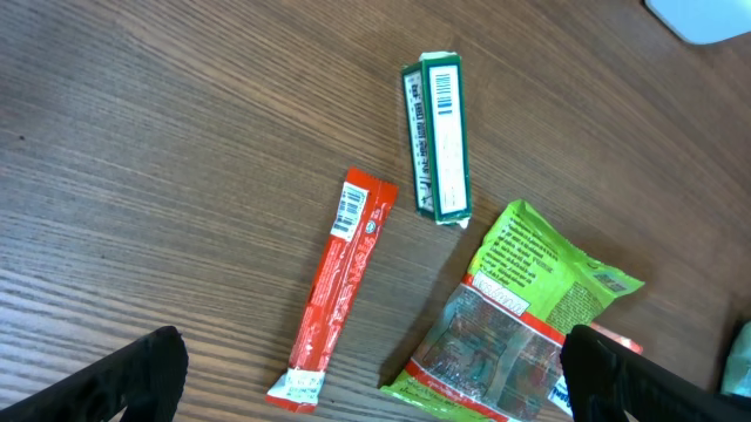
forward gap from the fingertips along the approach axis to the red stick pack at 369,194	14.8 cm
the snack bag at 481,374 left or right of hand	right
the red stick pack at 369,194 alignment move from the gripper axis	left: 0.5 cm / down: 2.2 cm
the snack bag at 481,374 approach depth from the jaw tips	12.2 cm
